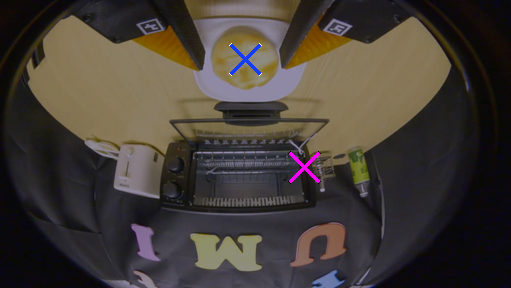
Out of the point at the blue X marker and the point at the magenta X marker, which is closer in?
the point at the blue X marker
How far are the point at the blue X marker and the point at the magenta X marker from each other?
28.8 centimeters
